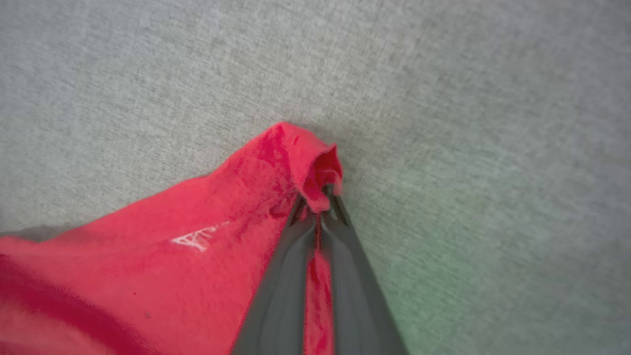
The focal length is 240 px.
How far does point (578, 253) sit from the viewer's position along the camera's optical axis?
0.084 m

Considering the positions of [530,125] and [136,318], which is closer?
[530,125]

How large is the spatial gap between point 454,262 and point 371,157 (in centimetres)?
5.1

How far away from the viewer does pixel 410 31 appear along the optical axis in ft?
0.256

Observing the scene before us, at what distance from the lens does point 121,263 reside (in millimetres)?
107

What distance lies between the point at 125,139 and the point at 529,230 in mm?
160

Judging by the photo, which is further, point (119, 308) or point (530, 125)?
point (119, 308)

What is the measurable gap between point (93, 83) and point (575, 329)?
0.726 feet

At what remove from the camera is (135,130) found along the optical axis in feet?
0.317

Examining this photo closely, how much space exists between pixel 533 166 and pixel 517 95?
0.025 metres

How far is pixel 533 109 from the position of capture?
77mm

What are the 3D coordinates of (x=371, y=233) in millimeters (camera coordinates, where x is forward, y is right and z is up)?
(91, 22, -22)

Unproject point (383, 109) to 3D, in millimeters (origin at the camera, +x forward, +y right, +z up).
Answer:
(83, 24, 23)

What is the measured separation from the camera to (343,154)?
8.7cm

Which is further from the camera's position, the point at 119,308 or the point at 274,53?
the point at 119,308

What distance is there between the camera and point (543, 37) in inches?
2.90

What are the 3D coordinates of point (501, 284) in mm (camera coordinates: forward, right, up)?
(89, 71, -42)

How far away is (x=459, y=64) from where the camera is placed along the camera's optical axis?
0.255 feet

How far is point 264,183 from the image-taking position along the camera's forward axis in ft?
0.301

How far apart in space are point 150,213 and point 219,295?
45 mm
